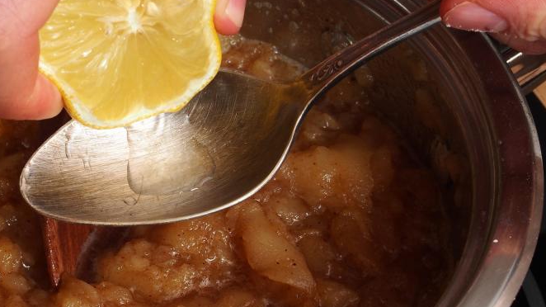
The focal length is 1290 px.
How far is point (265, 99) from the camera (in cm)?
33.6
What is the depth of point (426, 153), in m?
0.352
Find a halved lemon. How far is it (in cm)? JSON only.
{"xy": [138, 5], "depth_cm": 29.3}
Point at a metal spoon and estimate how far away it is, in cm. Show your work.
Location: (192, 145)
Endpoints: (34, 208), (436, 20)
Size in the image = √((436 − 34)² + (208 − 20)²) = 444 px
Real size ≈ 11.3 cm
Distance from the camera = focal length × real size ÷ size in the image = 1290 × 11.3 ÷ 444 = 32.8 cm
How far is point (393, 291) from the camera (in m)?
0.319
